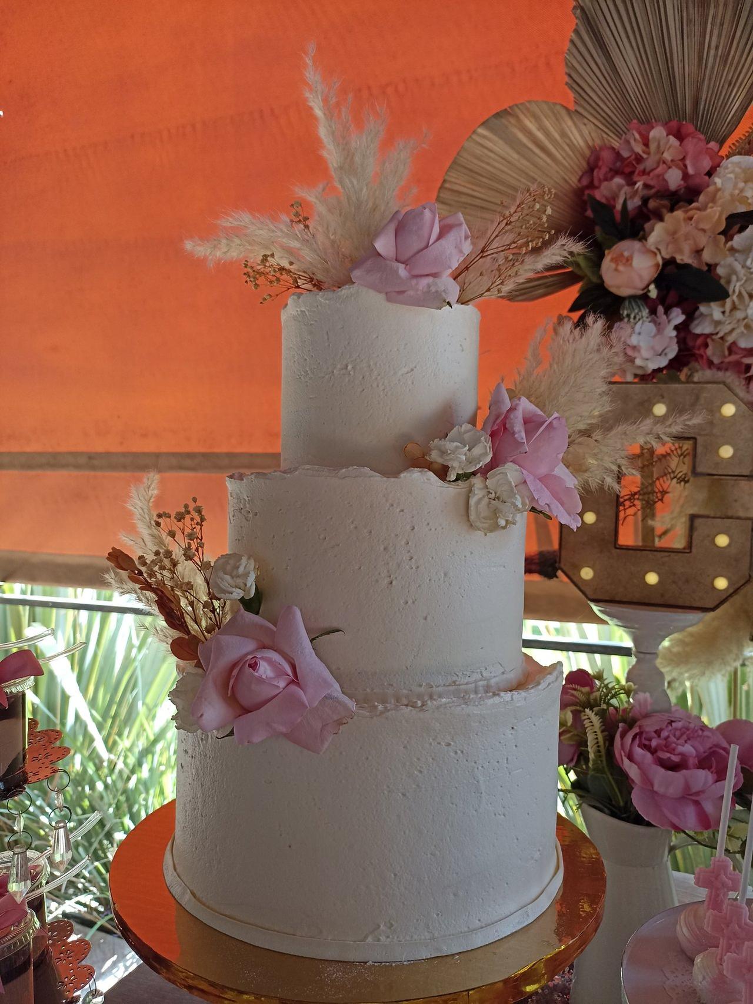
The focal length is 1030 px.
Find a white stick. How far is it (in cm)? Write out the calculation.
Location: (727, 801)
Edge pixels: (719, 857), (734, 743)
Size in pixels = √((734 - 719)² + (857 - 743)²) = 115 px
Real size ≈ 6.9 cm
Distance = focal length × real size / size in pixels = 1030 × 6.9 / 115 = 61.8 cm
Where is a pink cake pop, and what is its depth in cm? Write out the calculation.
Location: (711, 881)
Edge pixels: (693, 958), (737, 747)
Size in pixels = √((737 - 693)² + (958 - 747)²) = 216 px
Real size ≈ 13.0 cm
Distance = focal length × real size / size in pixels = 1030 × 13.0 / 216 = 62.0 cm
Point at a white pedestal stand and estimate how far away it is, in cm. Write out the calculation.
Location: (647, 642)
Edge pixels: (642, 606), (659, 710)
Size in pixels = √((659 - 642)² + (710 - 606)²) = 105 px
Real size ≈ 8.9 cm
Distance = focal length × real size / size in pixels = 1030 × 8.9 / 105 = 87.3 cm
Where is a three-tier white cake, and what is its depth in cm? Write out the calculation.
Location: (396, 653)
Edge pixels: (376, 959), (381, 296)
Size in pixels = √((381 - 376)² + (959 - 296)²) = 663 px
Real size ≈ 39.4 cm
Distance = focal length × real size / size in pixels = 1030 × 39.4 / 663 = 61.2 cm
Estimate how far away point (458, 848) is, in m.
0.60
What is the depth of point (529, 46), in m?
0.98
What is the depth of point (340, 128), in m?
0.64
